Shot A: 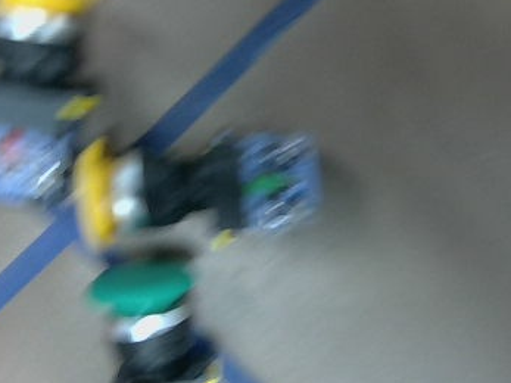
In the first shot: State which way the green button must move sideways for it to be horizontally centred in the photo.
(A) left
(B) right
(B)
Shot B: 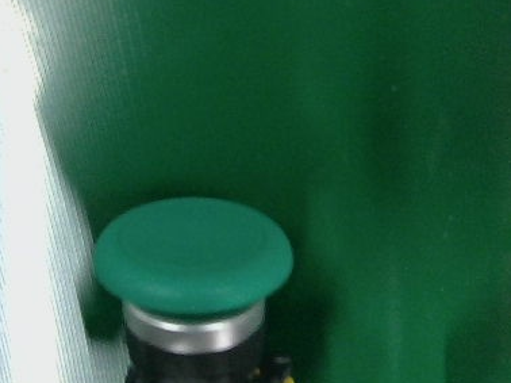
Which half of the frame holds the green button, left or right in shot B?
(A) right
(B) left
(B)
